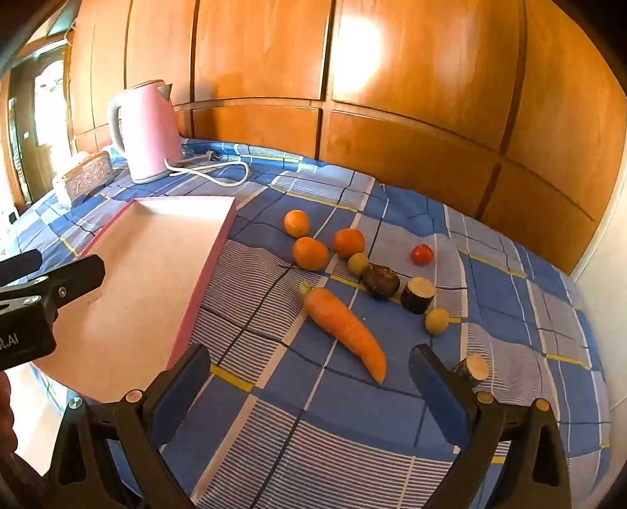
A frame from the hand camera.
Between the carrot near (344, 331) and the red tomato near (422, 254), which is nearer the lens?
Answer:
carrot
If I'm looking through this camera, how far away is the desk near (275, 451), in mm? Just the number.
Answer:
121
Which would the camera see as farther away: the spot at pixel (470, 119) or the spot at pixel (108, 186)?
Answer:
spot at pixel (108, 186)
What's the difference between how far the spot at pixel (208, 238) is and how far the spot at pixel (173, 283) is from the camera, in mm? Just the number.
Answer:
64
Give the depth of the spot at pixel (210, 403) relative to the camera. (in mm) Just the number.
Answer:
143
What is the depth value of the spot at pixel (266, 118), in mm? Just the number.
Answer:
499
